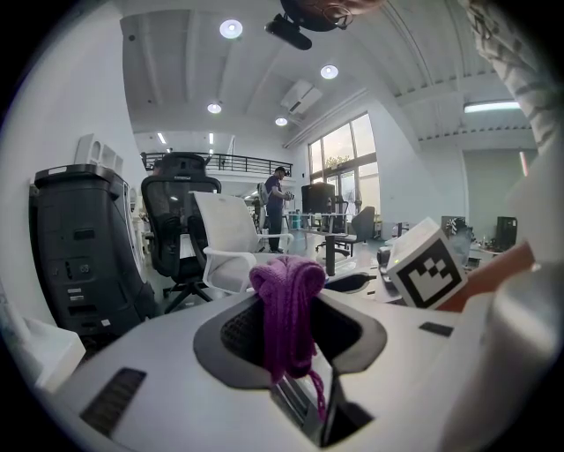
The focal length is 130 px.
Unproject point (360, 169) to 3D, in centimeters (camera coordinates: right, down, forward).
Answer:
(262.3, -189.6, 402.6)

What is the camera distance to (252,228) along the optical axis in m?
1.003

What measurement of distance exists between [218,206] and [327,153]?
5626 millimetres

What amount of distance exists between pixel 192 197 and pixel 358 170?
16.123ft

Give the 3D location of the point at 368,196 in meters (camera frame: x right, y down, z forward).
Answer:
(2.792, -0.953, 3.941)

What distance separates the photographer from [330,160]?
16.328ft

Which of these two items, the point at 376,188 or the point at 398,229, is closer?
the point at 398,229

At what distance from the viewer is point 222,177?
5.020 meters

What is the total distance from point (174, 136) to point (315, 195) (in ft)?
20.018

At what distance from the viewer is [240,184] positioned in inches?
222.97

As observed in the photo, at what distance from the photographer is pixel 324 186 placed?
6.050 feet

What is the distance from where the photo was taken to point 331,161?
4.948 meters

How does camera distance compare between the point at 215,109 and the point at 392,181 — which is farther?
the point at 215,109

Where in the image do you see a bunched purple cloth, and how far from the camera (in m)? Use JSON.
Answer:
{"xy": [285, 301], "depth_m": 0.080}

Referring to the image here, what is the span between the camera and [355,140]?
394.1 centimetres

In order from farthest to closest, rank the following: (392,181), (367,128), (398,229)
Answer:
(367,128)
(392,181)
(398,229)

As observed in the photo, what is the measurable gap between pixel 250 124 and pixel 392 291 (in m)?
6.880

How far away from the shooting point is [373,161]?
140.84 inches
